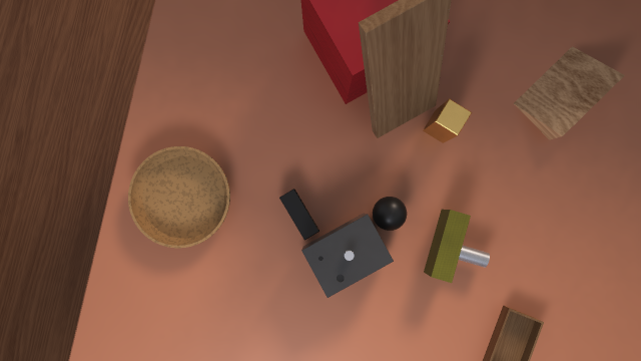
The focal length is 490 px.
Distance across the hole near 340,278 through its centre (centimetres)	0.8
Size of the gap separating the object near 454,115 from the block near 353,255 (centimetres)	12.3
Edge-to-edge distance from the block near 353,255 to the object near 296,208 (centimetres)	0.6
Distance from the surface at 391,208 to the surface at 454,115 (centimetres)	12.2
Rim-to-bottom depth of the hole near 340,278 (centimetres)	0.4
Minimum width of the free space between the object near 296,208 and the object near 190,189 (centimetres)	5.7
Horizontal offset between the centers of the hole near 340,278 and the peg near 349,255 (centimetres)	2.7
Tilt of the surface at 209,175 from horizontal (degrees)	1
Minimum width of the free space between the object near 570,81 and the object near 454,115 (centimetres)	7.5
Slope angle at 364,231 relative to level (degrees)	0
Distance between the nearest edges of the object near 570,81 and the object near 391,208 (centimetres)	18.4
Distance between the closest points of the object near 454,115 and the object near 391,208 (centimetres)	8.7
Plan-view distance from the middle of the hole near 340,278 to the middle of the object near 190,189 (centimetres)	20.5
